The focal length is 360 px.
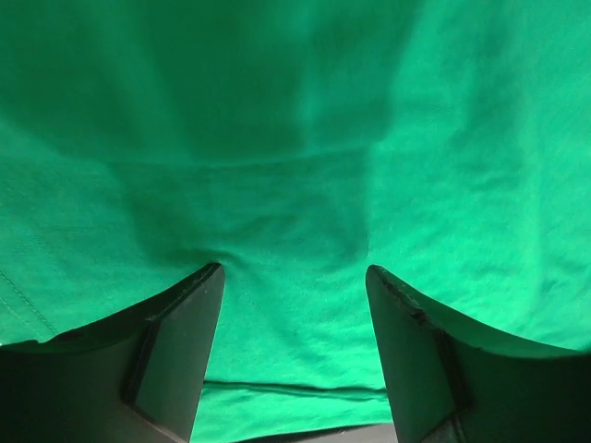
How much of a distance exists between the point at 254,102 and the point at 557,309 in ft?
0.800

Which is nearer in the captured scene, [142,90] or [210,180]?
[142,90]

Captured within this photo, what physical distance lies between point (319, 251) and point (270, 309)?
4.3cm

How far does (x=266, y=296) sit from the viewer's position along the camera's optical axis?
167 millimetres

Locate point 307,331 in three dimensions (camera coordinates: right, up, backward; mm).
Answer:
(6, -58, -194)

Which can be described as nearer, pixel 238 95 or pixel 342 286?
pixel 238 95

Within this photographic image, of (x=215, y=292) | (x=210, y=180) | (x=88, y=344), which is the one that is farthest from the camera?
(x=215, y=292)

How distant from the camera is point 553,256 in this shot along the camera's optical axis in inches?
7.57

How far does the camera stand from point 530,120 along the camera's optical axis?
0.128m

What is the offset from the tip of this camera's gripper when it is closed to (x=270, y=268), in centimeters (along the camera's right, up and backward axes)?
(-0.9, 0.1, -0.4)

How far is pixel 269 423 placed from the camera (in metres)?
0.270

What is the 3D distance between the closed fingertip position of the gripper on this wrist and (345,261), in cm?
2.7

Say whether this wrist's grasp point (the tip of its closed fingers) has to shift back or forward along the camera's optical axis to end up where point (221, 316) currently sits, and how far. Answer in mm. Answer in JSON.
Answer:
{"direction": "forward", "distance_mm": 21}

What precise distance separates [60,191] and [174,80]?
0.169ft

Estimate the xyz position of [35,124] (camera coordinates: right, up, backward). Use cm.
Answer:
(-7.1, 2.7, -9.6)

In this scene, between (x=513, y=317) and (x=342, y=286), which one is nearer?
(x=342, y=286)

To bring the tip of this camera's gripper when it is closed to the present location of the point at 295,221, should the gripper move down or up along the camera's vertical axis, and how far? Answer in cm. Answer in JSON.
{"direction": "up", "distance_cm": 2.1}

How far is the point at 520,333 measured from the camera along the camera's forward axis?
0.811 feet

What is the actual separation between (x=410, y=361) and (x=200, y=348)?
0.222 ft

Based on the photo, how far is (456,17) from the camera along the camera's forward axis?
0.099 meters

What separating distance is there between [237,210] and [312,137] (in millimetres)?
38

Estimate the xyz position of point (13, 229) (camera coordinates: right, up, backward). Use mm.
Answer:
(-93, -1, -116)

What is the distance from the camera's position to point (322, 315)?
0.187 meters

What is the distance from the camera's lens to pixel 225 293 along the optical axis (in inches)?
6.25

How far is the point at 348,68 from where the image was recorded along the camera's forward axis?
10.3cm

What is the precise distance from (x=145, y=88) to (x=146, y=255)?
0.209ft

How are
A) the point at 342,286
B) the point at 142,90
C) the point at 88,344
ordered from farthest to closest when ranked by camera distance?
the point at 342,286
the point at 142,90
the point at 88,344
